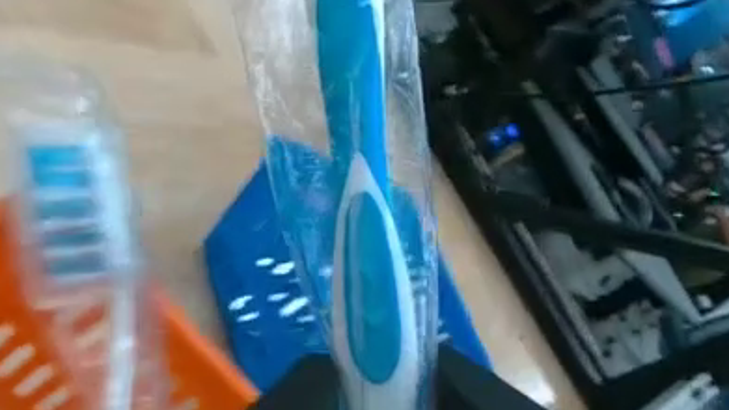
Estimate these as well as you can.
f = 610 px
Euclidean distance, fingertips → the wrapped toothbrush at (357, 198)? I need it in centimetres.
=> 3.4 cm
